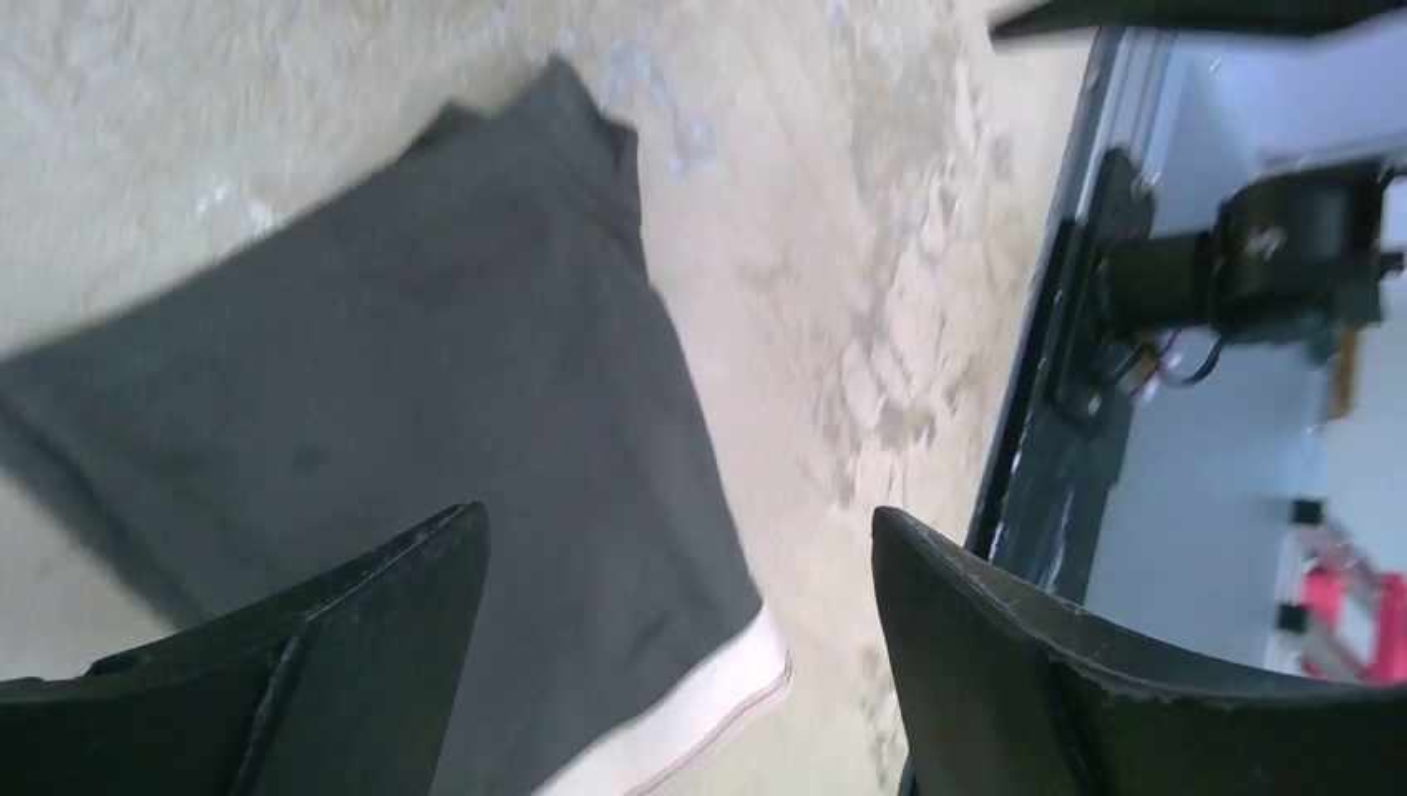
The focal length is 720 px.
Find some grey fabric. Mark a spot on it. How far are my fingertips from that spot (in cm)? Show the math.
Where the fingertips would meet: pixel (677, 520), depth: about 14.8 cm
Grey fabric: pixel (417, 360), depth: about 21.9 cm
Ahead = object depth - fingertip depth = 21.9 - 14.8 = 7.1 cm
Right of the fingertips: about -8.3 cm
Down from the fingertips: about -3.7 cm
Straight-line distance = sqrt(ahead^2 + right^2 + down^2) = sqrt(7.1^2 + (-8.3)^2 + (-3.7)^2) = 11.5 cm
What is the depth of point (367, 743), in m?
0.095
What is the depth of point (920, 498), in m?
0.373
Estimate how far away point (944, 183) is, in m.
0.386
